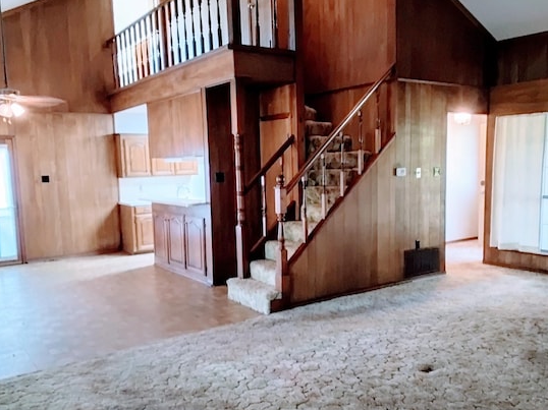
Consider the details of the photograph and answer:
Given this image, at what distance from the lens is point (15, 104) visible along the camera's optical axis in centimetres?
541

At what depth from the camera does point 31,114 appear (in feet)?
23.5

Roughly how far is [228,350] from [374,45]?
3866 millimetres

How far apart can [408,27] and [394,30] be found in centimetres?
21

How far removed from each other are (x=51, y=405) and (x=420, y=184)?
14.5 feet

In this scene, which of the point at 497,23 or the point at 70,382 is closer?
the point at 70,382

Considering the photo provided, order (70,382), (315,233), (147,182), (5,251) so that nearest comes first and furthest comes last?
(70,382) < (315,233) < (5,251) < (147,182)

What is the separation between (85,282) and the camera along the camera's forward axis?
5874mm

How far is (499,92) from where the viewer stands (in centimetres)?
602

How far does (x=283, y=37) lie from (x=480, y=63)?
260 centimetres

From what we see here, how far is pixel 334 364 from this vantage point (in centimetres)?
328

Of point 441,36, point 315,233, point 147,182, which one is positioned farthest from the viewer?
point 147,182

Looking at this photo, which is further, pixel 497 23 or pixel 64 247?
pixel 64 247

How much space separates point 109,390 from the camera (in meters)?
2.98

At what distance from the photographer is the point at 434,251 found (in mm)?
5782

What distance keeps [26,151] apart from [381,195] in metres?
5.46

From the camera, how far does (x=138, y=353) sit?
354 cm

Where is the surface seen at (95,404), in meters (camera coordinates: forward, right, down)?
(2.81, -1.09, 1.22)

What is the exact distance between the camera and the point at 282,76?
5090 millimetres

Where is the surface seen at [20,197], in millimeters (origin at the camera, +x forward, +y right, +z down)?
(7142, -3909, -110)

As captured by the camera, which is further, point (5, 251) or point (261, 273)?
point (5, 251)

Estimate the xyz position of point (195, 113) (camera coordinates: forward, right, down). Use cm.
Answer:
(560, -96, -111)

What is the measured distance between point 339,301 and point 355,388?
1828mm
